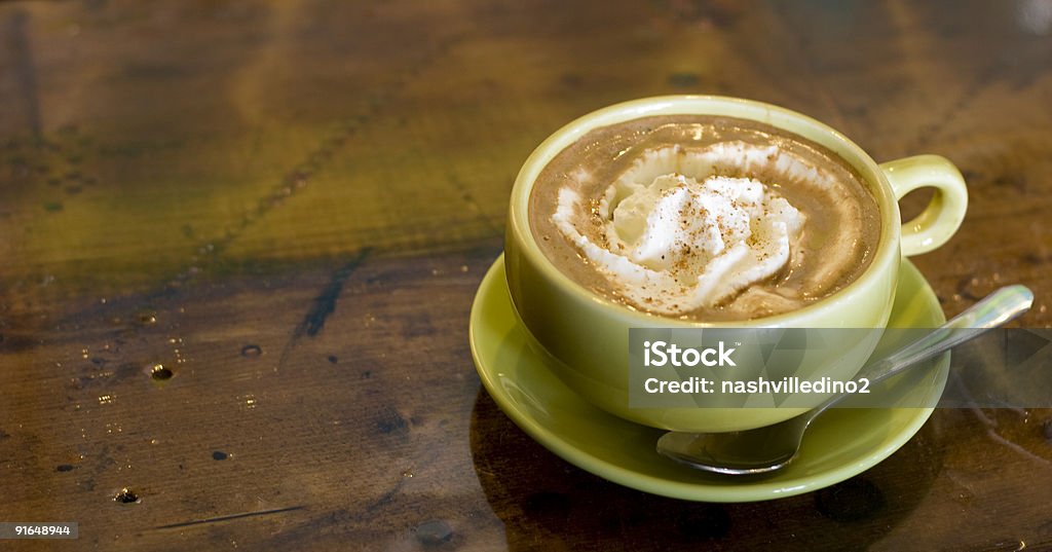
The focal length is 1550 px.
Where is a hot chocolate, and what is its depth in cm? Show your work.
Position in the image: (703, 216)
Endpoints: (529, 204), (879, 231)
Size in pixels = sqrt((879 - 529)^2 + (231 - 204)^2) = 351 px
True size: about 11.2 cm
Depth = focal length * true size / size in pixels = 1550 * 11.2 / 351 = 49.5 cm
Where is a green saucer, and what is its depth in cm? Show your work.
Position in the image: (633, 442)
Endpoints: (486, 388), (919, 426)
Size in pixels = sqrt((919 - 486)^2 + (426 - 388)^2) = 435 px
True size: about 13.4 cm
Depth = focal length * true size / size in pixels = 1550 * 13.4 / 435 = 47.7 cm
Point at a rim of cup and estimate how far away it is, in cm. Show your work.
Position in the image: (729, 111)
Endpoints: (515, 186), (896, 209)
Size in pixels = sqrt((896 - 515)^2 + (209 - 186)^2) = 382 px
True size: about 12.5 cm
Depth = focal length * true size / size in pixels = 1550 * 12.5 / 382 = 50.7 cm
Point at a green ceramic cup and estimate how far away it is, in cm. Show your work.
Position in the image: (606, 324)
Endpoints: (521, 317), (966, 207)
Size in pixels = sqrt((966 - 521)^2 + (317 - 207)^2) = 458 px
True size: about 13.9 cm
Depth = focal length * true size / size in pixels = 1550 * 13.9 / 458 = 47.0 cm
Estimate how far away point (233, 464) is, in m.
0.486
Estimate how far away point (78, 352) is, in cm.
52.7
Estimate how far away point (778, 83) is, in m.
0.667
